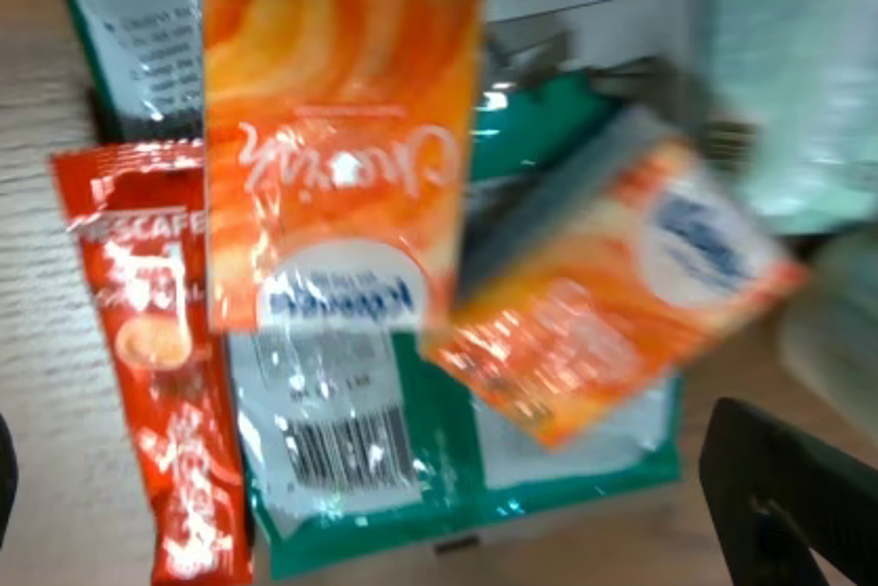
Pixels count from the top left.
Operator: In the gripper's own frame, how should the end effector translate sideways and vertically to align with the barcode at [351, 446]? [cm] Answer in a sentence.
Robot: You'd move 0.1 centimeters right and 7.0 centimeters down.
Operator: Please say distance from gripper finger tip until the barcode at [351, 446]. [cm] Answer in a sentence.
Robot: I'd put it at 10.4 centimeters.
